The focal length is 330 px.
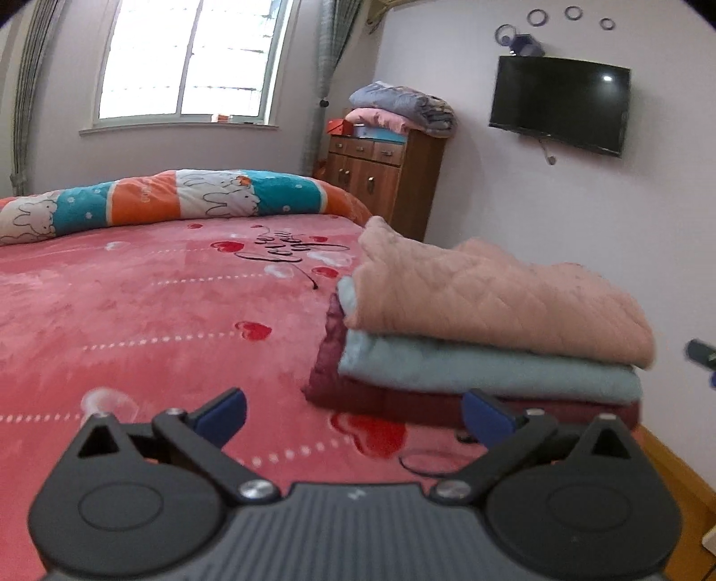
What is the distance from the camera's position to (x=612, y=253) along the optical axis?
100.5cm

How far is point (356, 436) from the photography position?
0.328 metres

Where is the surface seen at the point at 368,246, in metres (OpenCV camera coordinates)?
(0.013, -0.074, 0.378)

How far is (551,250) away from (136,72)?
9.032ft

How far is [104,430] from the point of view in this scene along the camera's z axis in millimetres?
73

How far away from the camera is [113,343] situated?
37.4 cm

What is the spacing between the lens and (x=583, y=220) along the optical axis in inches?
43.10

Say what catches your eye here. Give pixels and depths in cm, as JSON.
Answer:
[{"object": "TV", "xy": [560, 105], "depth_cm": 97.0}, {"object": "pink heart-print bed cover", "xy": [157, 304], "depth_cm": 47.1}, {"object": "folded peach quilted garment", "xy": [488, 295], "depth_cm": 34.2}, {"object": "wooden dresser", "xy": [385, 174], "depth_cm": 171.4}]

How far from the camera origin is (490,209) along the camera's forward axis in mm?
1505

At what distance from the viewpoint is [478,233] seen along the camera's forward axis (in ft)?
5.218

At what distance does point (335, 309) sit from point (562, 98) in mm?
1325

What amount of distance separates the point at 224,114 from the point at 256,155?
427 mm

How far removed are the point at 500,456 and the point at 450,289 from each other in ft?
0.926

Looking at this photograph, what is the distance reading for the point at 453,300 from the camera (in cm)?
33.2

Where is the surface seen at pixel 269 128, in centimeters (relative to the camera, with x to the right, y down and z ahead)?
(-63.5, -132.4, 208.6)

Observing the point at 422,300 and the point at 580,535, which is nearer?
the point at 580,535

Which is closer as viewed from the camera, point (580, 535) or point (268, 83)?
point (580, 535)

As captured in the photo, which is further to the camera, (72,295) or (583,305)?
(72,295)
